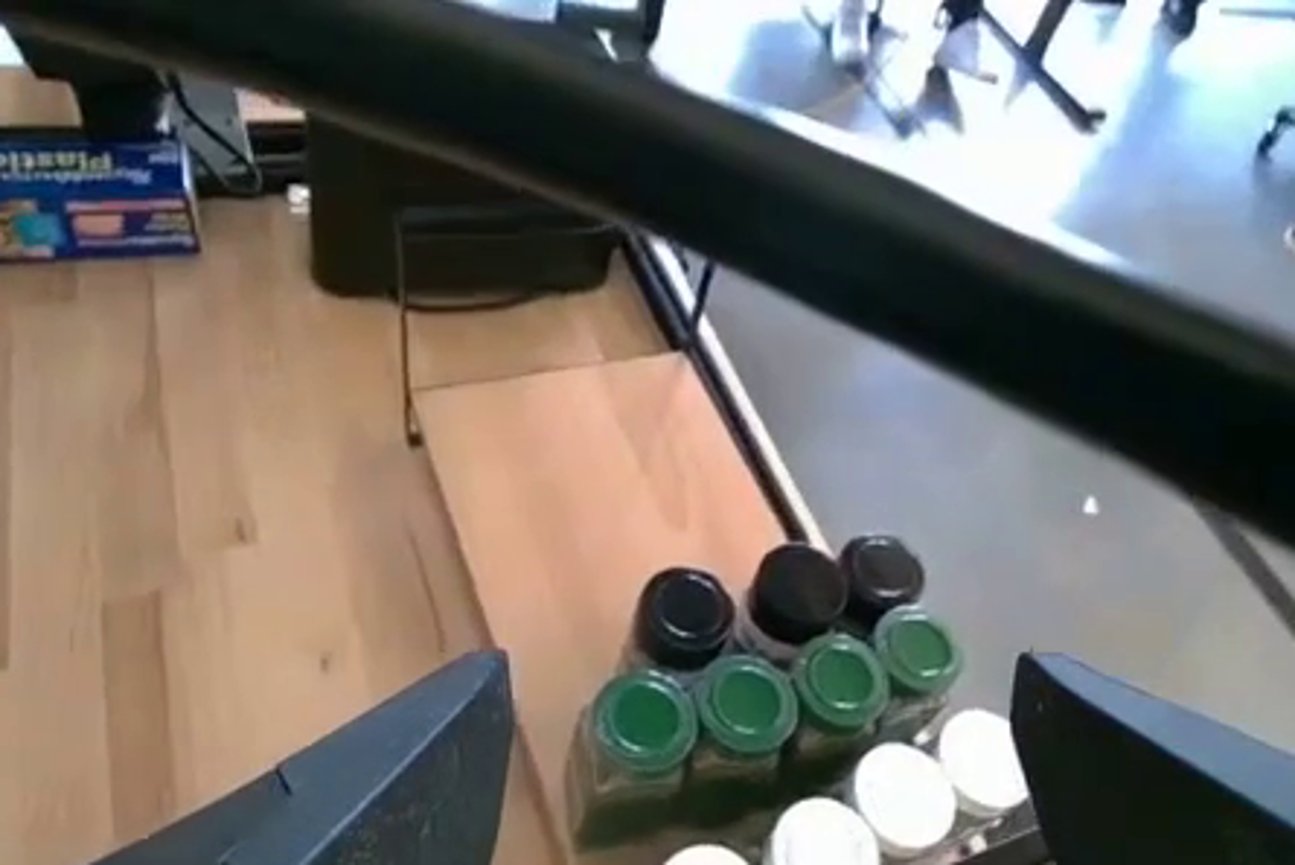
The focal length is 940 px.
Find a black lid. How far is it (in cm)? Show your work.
Position in the image: (798, 592)
Opposite edges: (780, 639), (816, 548)
Size in pixels = sqrt((816 - 780)**2 + (639 - 548)**2) = 98 px
Physical size ~ 4.8 cm
Depth = focal length * physical size / size in pixels = 940 * 4.8 / 98 = 46.0 cm
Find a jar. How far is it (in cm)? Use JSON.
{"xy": [638, 729], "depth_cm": 38.3}
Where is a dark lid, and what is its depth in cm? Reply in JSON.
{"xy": [883, 572], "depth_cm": 45.5}
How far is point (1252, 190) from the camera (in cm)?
277.1
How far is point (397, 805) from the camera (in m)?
0.074
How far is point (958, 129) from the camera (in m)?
2.647
